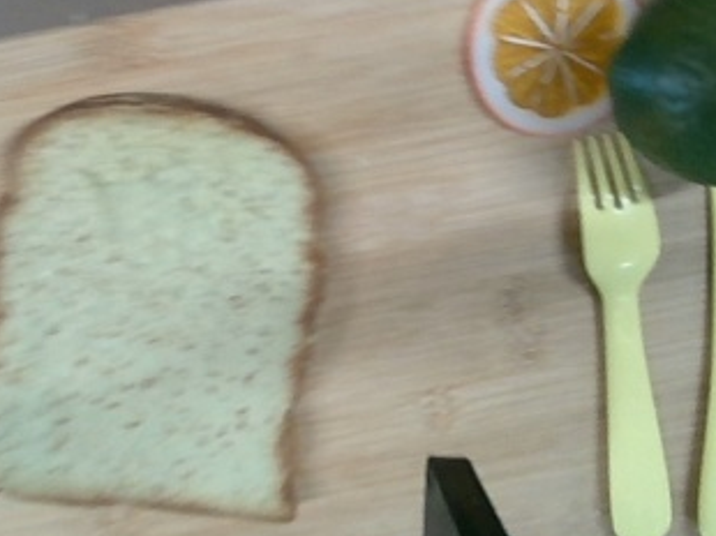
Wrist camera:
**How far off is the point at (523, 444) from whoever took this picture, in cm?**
34.5 cm from the camera.

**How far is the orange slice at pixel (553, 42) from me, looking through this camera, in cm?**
I'd say 29.1 cm.

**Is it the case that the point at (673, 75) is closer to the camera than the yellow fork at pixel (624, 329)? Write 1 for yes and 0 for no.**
1

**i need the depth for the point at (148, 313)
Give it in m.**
About 0.292 m from the camera.

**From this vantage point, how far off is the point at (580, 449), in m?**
I'd estimate 0.349 m.

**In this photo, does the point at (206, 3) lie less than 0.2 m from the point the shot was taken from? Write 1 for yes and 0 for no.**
0

